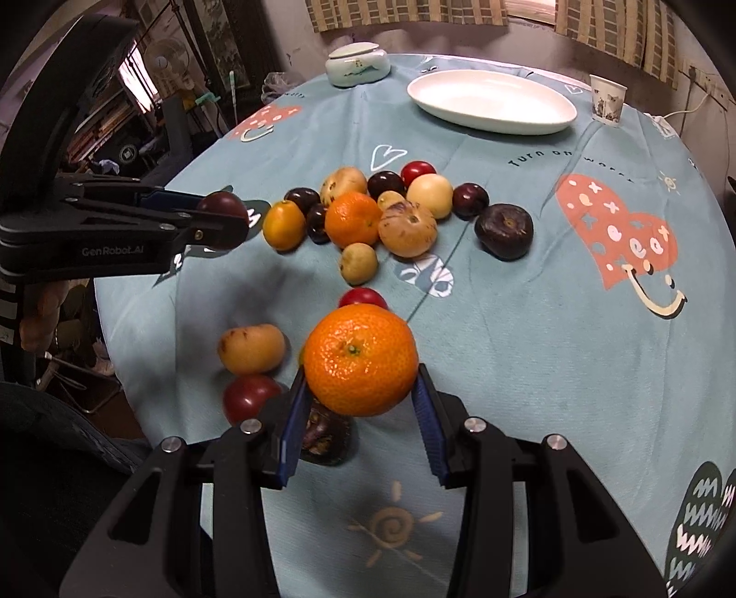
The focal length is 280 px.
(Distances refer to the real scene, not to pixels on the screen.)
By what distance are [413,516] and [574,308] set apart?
16.8 centimetres

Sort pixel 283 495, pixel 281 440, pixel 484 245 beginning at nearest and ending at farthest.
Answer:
pixel 281 440 < pixel 283 495 < pixel 484 245

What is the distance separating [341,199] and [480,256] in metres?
0.113

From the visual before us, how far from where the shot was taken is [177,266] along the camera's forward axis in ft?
0.883

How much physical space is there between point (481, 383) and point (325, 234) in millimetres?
161

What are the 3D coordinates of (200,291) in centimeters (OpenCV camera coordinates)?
(-15.5, -0.8, 23.5)

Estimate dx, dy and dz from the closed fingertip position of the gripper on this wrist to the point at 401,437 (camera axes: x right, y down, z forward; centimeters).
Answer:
(2.0, 4.0, 1.6)

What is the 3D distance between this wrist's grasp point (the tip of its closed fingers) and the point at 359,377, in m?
0.036

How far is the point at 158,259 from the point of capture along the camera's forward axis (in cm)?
8.7

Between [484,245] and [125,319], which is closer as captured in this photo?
[484,245]

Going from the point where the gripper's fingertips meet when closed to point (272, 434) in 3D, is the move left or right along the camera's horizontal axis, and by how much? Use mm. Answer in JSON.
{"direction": "left", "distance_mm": 29}

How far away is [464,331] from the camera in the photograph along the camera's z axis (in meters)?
0.170

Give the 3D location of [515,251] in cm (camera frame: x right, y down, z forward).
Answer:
(10.8, -3.5, 18.1)

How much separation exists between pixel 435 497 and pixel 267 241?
22.6 centimetres

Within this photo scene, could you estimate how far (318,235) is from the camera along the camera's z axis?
0.739 ft

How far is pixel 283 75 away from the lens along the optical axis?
92.7 centimetres

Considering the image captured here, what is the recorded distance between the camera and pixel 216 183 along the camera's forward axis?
13.46 inches

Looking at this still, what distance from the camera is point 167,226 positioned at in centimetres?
9.0

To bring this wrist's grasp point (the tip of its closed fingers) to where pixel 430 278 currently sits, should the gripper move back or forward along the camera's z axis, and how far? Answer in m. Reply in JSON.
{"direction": "forward", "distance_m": 0.066}

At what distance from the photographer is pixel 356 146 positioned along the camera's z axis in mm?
304

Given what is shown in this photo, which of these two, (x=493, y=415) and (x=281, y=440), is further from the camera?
(x=493, y=415)

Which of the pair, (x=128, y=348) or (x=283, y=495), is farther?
(x=128, y=348)

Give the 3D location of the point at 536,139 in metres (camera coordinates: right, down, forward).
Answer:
(0.212, -0.199, 0.259)

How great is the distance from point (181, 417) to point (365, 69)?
0.612 m

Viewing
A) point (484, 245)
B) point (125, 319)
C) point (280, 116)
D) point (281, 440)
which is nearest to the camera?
point (281, 440)

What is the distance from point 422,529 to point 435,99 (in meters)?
0.495

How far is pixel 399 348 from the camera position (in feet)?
0.333
